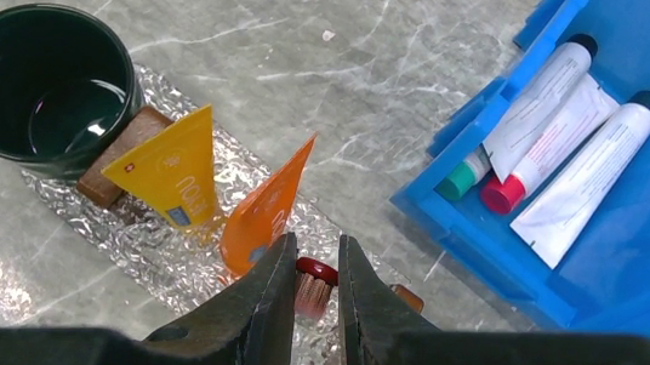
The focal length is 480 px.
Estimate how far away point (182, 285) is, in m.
0.32
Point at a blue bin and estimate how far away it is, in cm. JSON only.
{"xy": [489, 264], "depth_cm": 31.5}
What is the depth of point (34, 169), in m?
0.25
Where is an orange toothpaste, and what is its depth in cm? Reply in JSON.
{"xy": [263, 218], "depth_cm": 20.2}
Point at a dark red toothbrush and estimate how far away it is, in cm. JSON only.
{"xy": [315, 271], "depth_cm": 13.4}
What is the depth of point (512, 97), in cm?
27.2
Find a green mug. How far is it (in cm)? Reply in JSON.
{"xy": [41, 89], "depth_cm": 30.9}
